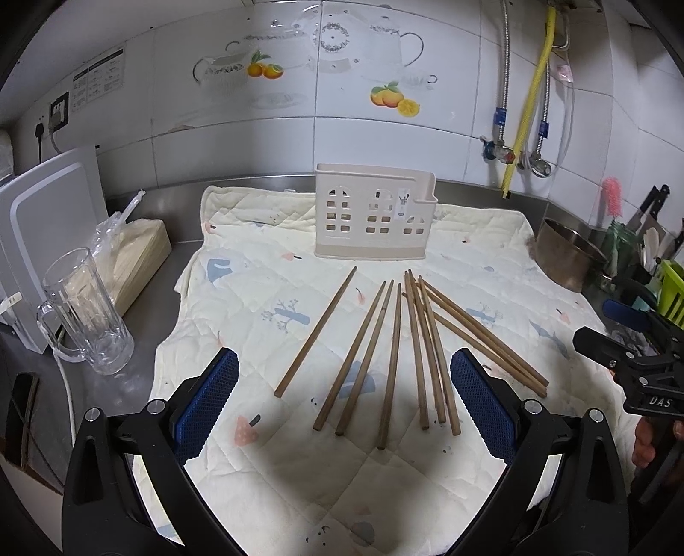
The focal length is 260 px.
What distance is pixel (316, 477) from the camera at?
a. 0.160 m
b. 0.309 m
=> a
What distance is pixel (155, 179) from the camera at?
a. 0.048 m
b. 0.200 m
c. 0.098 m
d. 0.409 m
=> d
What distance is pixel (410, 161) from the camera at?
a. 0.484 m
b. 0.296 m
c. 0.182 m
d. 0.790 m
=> a
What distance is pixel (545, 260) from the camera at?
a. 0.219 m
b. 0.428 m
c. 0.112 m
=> b
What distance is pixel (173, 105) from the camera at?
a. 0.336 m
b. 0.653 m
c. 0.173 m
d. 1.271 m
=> a
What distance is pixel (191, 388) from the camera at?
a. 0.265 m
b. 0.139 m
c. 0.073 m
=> c
